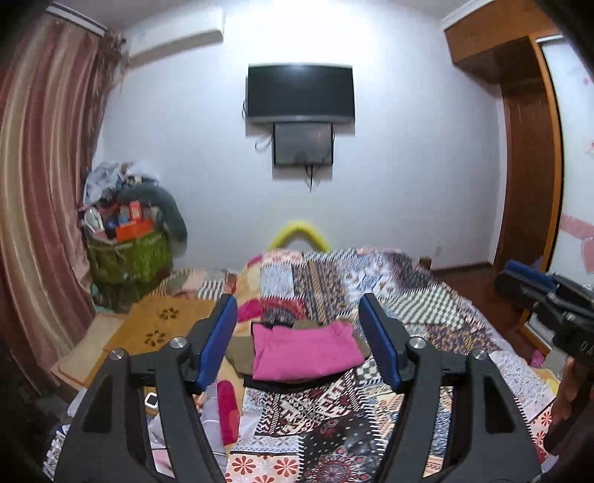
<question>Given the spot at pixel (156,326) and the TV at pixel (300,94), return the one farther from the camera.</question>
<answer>the TV</answer>
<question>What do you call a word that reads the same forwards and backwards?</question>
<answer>A palindrome</answer>
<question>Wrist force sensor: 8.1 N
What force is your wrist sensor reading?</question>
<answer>My wrist force sensor reads 8.1 N.</answer>
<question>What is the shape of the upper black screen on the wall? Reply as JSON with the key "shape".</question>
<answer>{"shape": "rectangle"}</answer>
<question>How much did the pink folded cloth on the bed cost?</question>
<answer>Can't tell from a photo.</answer>
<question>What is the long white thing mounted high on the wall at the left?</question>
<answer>It is an air conditioner.</answer>
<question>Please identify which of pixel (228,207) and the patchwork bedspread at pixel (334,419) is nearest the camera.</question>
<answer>the patchwork bedspread at pixel (334,419)</answer>
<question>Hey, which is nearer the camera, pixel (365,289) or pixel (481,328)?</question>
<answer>pixel (481,328)</answer>
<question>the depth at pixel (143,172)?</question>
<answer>1.35m</answer>
